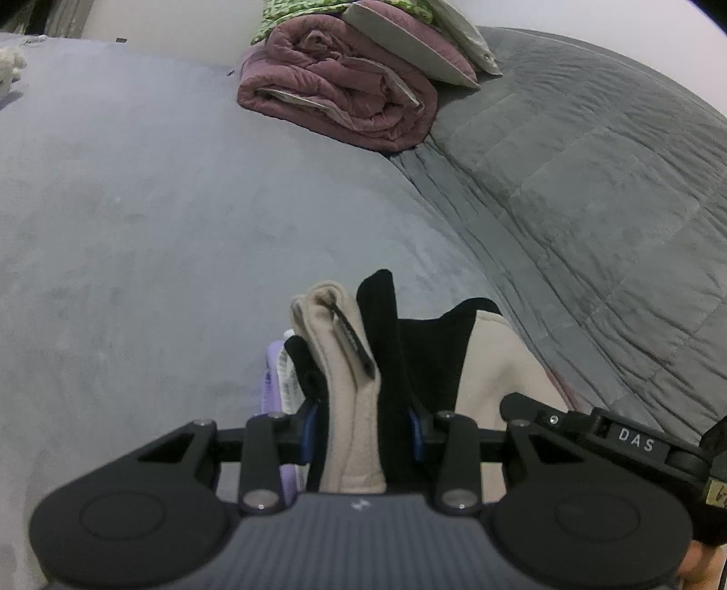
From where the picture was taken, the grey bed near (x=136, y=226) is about 25.0 centimetres away.
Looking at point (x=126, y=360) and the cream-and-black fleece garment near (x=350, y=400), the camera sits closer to the cream-and-black fleece garment near (x=350, y=400).
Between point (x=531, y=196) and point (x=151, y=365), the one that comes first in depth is point (x=151, y=365).
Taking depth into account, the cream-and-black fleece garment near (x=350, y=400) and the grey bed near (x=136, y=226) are 26.2 centimetres apart.
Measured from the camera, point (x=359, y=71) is 67.6 centimetres away.
